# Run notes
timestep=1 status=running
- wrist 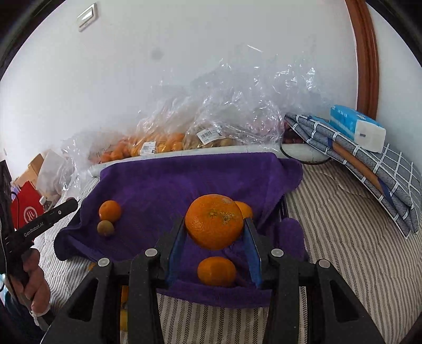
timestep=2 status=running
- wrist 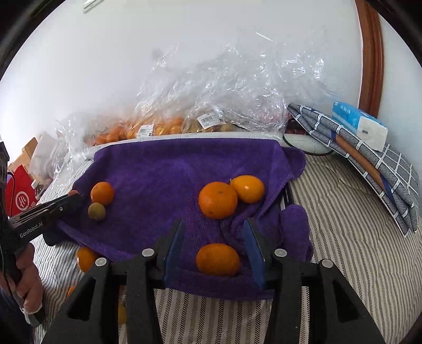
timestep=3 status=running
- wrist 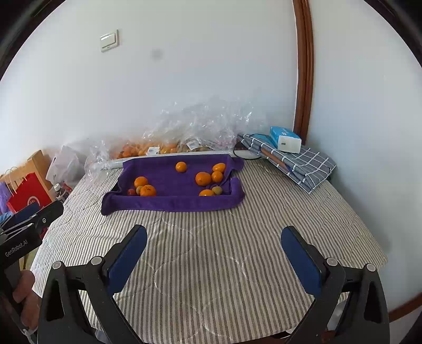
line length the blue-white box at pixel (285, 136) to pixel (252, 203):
11.0 in
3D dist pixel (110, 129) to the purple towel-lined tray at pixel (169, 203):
20.7 in
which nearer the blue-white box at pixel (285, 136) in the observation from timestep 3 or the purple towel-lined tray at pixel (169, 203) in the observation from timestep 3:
the purple towel-lined tray
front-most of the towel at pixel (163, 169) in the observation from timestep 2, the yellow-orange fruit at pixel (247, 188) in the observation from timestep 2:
the yellow-orange fruit
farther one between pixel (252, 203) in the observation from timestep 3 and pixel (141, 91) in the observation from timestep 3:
pixel (141, 91) in the observation from timestep 3
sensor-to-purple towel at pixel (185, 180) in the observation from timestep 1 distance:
10.7 in
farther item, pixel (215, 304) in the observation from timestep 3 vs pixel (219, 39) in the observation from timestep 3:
pixel (219, 39) in the observation from timestep 3
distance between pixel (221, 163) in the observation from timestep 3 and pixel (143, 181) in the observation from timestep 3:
9.0 in
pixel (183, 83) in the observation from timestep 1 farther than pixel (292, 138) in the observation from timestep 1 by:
2.1 in
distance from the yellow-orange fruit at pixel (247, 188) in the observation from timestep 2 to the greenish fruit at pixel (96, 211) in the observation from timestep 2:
7.8 in
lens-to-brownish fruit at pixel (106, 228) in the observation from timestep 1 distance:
7.5 in
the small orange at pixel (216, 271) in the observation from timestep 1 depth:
4.8 in
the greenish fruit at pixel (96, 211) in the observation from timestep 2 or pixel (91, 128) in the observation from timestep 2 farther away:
pixel (91, 128) in the observation from timestep 2
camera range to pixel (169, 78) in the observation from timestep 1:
13.8 in
